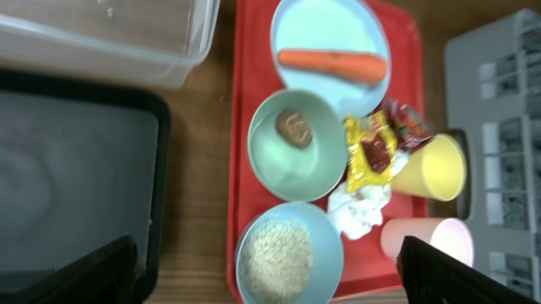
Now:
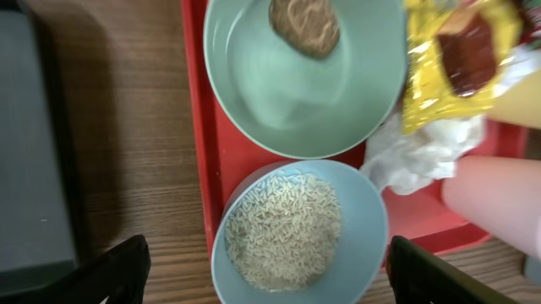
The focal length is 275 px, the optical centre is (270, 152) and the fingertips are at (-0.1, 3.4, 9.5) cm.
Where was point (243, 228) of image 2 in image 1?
[249, 252]
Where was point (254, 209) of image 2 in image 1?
[257, 240]
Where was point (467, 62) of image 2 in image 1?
[376, 155]
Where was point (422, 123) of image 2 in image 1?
[357, 186]
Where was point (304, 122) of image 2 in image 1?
[291, 185]
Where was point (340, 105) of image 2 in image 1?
[312, 176]
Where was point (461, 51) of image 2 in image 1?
[372, 150]
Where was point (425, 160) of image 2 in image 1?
[362, 210]
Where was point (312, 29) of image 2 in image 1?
[298, 133]
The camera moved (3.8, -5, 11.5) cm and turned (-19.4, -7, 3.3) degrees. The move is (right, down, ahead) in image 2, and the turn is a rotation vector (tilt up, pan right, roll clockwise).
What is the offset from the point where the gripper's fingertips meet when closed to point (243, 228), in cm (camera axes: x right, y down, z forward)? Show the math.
Same point in image 1: (249, 252)
Lens distortion: small
Without the rotation = (249, 252) rotated by (19.4, 7, -3.3) degrees = (286, 155)
Shift in y = 155 - 228 = -73 px
Pixels from centre = 155 - 152 = 3 px
Depth = (focal length × move down - pixels from centre × move ahead) / shift = (275 × (-5) - 3 × 11.5) / (-73) = (-1375 - 34.5) / (-73) = -1409.5 / (-73) = 19.3 cm
Right of the camera = (x - centre x) × depth / focal length = (243 - 270) × 19.3 / 275 = -1.9 cm
Down from the camera = (y - centre y) × depth / focal length = (228 - 152) × 19.3 / 275 = 5.3 cm
Offset = (right, down, depth) - fingertips = (-1.9, 5.3, 19.3) - (-0.1, 3.4, 9.5) = (-1.8, 1.9, 9.8) cm
Between the fingers? no
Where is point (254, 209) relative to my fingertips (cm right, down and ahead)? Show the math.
Same point in image 1: (257, 240)
Lens distortion: small
Without the rotation = (257, 240) rotated by (19.4, 7, -3.3) degrees = (293, 144)
Shift in y = 144 - 209 = -65 px
Pixels from centre = 144 - 152 = -8 px
Depth = (focal length × move down - pixels from centre × move ahead) / shift = (275 × (-5) - (-8) × 11.5) / (-65) = (-1375 - (-92)) / (-65) = -1283 / (-65) = 19.7 cm
Right of the camera = (x - centre x) × depth / focal length = (254 - 270) × 19.7 / 275 = -1.1 cm
Down from the camera = (y - centre y) × depth / focal length = (209 - 152) × 19.7 / 275 = 4.1 cm
Offset = (right, down, depth) - fingertips = (-1.1, 4.1, 19.7) - (-0.1, 3.4, 9.5) = (-1.0, 0.7, 10.2) cm
Between the fingers? no
